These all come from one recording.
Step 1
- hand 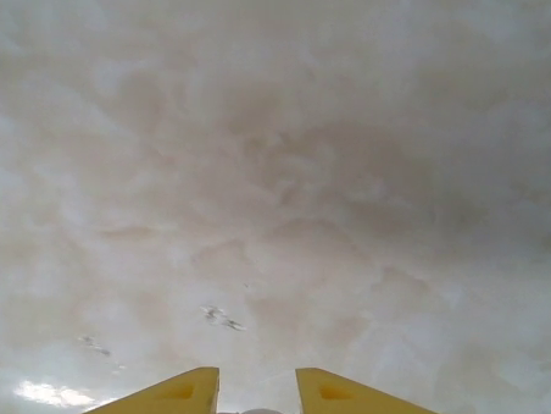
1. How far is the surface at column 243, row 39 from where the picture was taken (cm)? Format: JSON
{"value_cm": 18.3}
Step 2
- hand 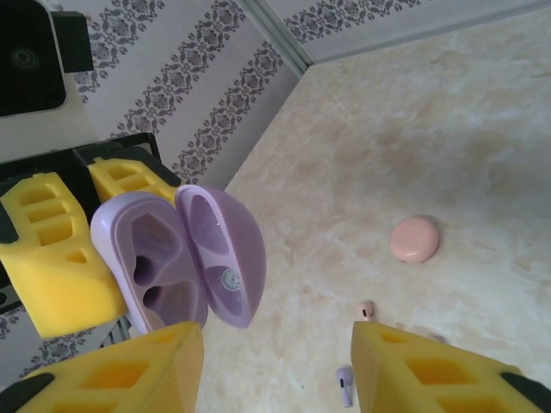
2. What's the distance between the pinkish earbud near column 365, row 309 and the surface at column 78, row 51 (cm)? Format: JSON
{"value_cm": 31.3}
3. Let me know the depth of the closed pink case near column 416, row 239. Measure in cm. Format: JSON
{"value_cm": 33.6}
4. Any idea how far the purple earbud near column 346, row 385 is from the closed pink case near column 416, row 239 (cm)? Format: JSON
{"value_cm": 15.6}
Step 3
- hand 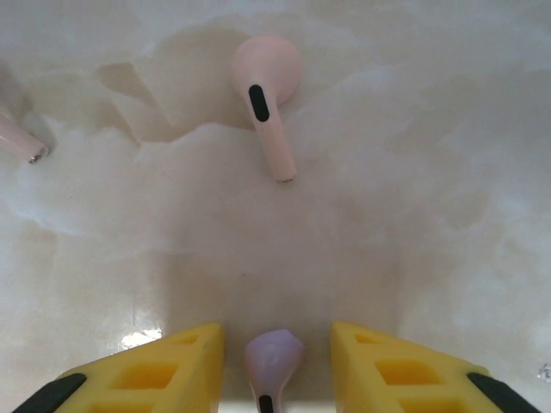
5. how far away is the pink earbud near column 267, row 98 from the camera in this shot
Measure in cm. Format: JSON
{"value_cm": 7.3}
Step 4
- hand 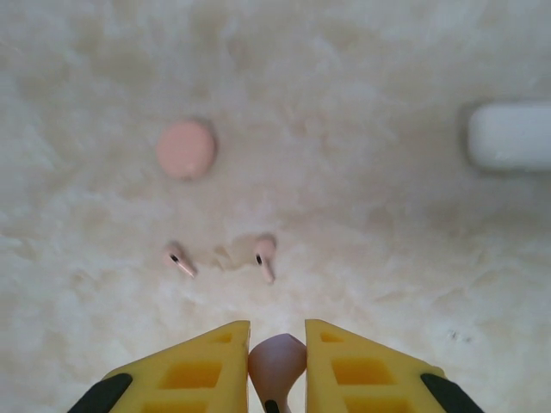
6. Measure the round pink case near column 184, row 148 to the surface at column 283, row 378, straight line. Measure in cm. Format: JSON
{"value_cm": 22.0}
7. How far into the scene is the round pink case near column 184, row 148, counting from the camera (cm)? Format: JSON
{"value_cm": 27.1}
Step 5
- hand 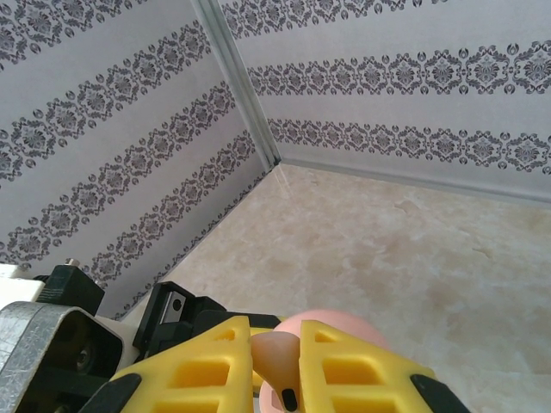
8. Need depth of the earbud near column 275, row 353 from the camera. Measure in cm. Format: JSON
{"value_cm": 8.9}
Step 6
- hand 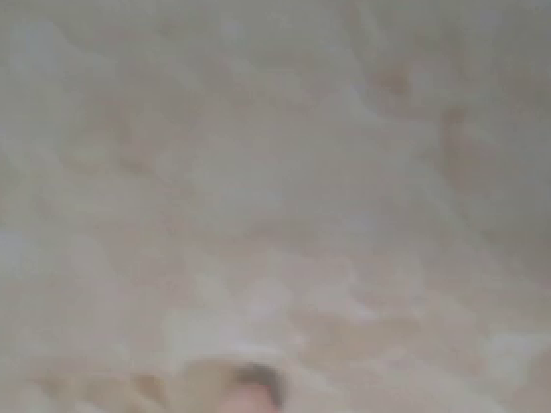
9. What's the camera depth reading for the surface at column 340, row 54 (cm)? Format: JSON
{"value_cm": 23.2}
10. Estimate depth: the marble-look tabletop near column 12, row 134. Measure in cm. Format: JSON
{"value_cm": 27.9}
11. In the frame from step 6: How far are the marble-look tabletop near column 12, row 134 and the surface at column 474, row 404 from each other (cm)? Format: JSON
{"value_cm": 18.0}
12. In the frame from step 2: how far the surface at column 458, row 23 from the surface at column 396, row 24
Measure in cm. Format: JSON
{"value_cm": 11.0}
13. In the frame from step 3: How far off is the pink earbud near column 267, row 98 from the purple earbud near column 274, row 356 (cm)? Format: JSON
{"value_cm": 6.4}
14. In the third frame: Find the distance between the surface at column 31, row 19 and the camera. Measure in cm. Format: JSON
{"value_cm": 8.2}
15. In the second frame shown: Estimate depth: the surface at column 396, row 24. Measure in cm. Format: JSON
{"value_cm": 59.6}
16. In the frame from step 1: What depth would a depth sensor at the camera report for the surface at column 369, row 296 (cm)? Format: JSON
{"value_cm": 17.9}
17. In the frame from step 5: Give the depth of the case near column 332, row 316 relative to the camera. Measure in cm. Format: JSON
{"value_cm": 12.1}
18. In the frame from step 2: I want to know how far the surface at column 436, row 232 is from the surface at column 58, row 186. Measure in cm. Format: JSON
{"value_cm": 31.8}
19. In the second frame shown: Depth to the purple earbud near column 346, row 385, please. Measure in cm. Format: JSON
{"value_cm": 31.7}
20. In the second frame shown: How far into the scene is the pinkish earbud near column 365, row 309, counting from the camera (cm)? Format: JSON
{"value_cm": 34.0}
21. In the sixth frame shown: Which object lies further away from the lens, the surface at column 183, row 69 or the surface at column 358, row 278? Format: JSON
{"value": "surface at column 183, row 69"}
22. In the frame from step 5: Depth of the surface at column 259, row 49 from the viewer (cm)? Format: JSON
{"value_cm": 72.0}
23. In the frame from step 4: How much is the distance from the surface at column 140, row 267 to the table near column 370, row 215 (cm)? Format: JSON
{"value_cm": 18.8}
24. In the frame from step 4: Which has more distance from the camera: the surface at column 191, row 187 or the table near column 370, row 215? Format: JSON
{"value": "surface at column 191, row 187"}
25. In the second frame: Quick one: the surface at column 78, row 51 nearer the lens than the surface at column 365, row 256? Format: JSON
{"value": true}
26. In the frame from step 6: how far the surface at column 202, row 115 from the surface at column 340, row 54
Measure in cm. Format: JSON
{"value_cm": 4.7}
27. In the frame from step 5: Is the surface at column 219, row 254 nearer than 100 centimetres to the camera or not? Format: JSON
{"value": true}
